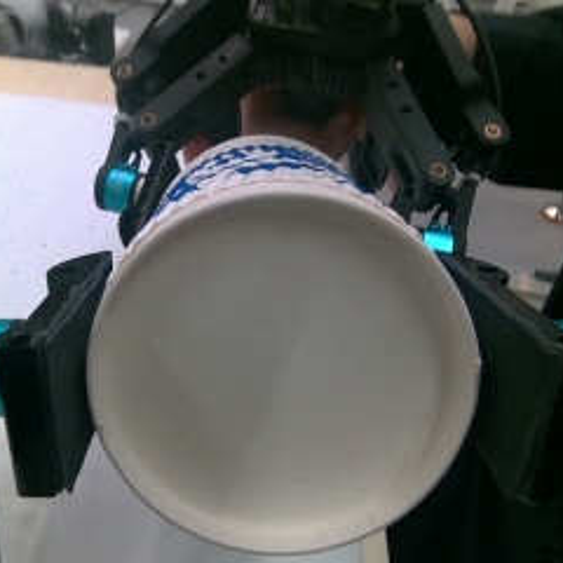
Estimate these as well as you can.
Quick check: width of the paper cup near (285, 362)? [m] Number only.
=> 0.058
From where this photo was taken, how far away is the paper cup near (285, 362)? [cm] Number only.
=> 7.7
